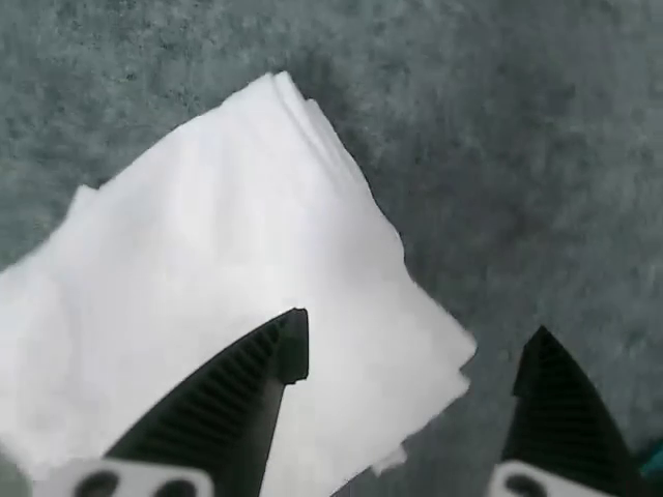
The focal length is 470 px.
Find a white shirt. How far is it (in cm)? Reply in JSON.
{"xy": [239, 260], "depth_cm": 19.3}
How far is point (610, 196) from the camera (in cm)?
21.1
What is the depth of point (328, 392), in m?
0.202
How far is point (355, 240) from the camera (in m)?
0.198
